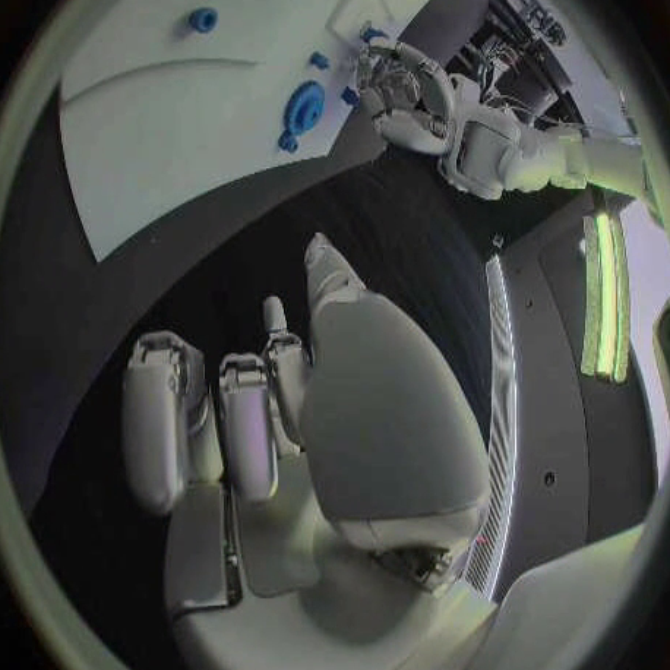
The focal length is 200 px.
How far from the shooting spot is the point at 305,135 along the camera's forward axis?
0.24 m

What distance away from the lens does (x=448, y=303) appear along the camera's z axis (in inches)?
49.72

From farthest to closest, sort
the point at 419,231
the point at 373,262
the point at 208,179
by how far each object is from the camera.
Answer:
the point at 419,231 > the point at 373,262 > the point at 208,179

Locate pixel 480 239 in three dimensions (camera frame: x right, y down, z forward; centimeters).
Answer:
(189.5, -99.4, 207.0)

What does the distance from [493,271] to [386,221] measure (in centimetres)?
183.0

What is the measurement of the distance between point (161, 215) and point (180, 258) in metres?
0.08

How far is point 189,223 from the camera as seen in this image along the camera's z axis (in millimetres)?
190

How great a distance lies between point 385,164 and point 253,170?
1791 mm

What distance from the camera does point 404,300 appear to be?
1.03 meters

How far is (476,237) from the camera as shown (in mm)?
2078

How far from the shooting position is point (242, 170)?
195mm

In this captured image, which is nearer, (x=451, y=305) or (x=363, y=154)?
(x=363, y=154)

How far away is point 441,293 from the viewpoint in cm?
125.4

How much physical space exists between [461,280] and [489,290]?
30.60 inches

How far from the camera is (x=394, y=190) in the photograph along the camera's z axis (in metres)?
1.42

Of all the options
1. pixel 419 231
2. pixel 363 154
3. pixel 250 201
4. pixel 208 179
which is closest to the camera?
pixel 208 179

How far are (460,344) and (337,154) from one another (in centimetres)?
121.9

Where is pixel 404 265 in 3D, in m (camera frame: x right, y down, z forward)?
(0.422, -0.337, 1.136)

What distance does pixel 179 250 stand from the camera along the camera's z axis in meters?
0.20

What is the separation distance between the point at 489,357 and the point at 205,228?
6.278ft

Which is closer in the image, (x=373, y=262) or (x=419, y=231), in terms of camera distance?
(x=373, y=262)

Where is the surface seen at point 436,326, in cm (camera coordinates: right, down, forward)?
(61.3, -3.9, 110.8)

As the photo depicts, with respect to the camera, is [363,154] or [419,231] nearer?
[363,154]
